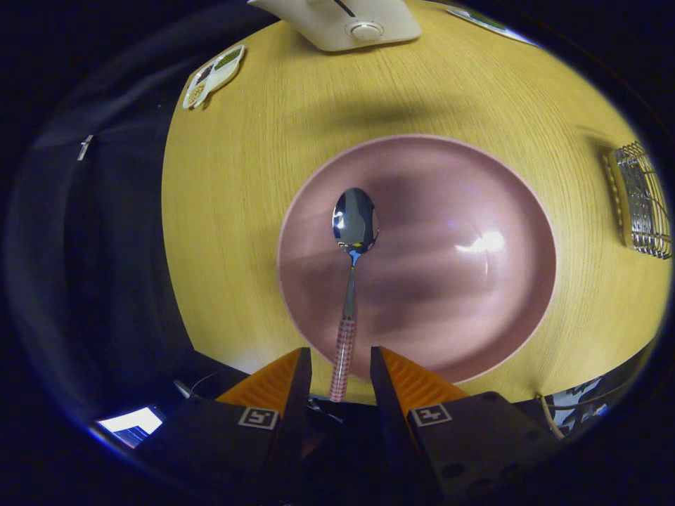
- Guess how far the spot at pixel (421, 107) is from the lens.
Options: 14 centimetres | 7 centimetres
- 14 centimetres
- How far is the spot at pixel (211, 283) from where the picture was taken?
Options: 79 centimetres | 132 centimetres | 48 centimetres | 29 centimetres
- 29 centimetres
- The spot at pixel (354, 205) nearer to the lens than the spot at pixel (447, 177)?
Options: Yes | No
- No
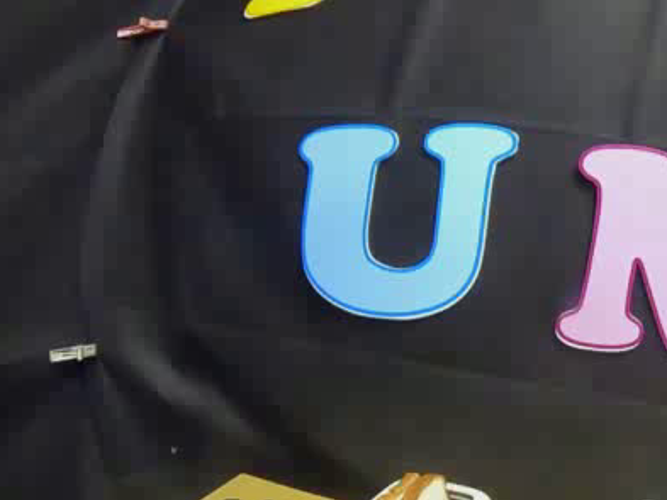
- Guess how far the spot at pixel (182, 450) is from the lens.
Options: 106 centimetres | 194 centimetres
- 106 centimetres
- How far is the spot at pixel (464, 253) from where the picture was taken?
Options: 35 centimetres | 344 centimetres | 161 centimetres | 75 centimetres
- 75 centimetres
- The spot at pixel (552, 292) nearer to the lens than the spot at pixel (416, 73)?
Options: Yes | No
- Yes
